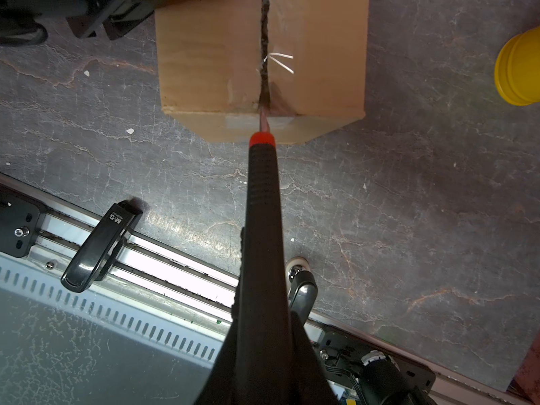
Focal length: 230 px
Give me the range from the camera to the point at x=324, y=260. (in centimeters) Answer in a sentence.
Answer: The point at x=324, y=260 lies at roughly 33.7 centimeters from the camera.
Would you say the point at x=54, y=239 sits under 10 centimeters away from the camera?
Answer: No
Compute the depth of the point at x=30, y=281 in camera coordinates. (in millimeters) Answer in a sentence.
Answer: The point at x=30, y=281 appears at a camera distance of 290 millimeters.
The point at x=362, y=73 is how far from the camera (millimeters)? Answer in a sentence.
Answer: From the viewpoint of this photo, the point at x=362, y=73 is 146 millimeters away.
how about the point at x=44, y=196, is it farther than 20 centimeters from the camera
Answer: Yes
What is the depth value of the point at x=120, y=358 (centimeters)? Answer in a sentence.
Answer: The point at x=120, y=358 lies at roughly 31.7 centimeters from the camera.
